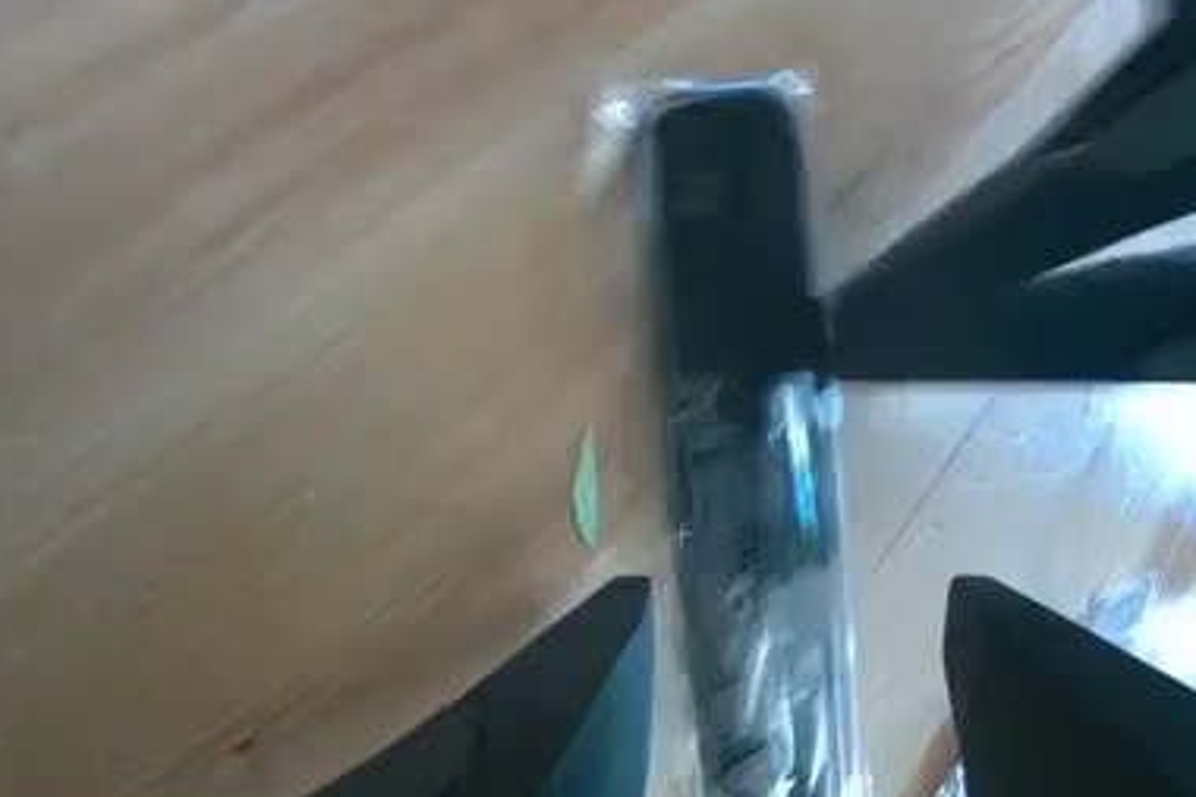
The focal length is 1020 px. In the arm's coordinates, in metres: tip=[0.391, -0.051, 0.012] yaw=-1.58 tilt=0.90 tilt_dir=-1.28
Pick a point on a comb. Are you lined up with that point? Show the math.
Comb: at (734, 499)
Where the gripper would land if lowered vertically: (671, 590)
Gap right in the image ≈ 0.011 m
Gap up in the image ≈ 0.009 m
Image right, in the arm's axes = (cos(yaw), sin(yaw)) = (cos(-1.58), sin(-1.58)) = (-0.009, -1.000)
Image up, in the arm's axes = (-sin(yaw), cos(yaw)) = (1.000, -0.009)
Move = gap right × image right + gap up × image up = 0.011 × (-0.009, -1.000) + 0.009 × (1.000, -0.009) = (0.009, -0.011) m
Goal = tip + move = (0.391, -0.051) + (0.009, -0.011) = (0.400, -0.062) m
Distance to move = √(0.009² + (-0.011)²) = 0.014 m
Lined up (within 0.02 m)? 0.014 < 0.02, so yes
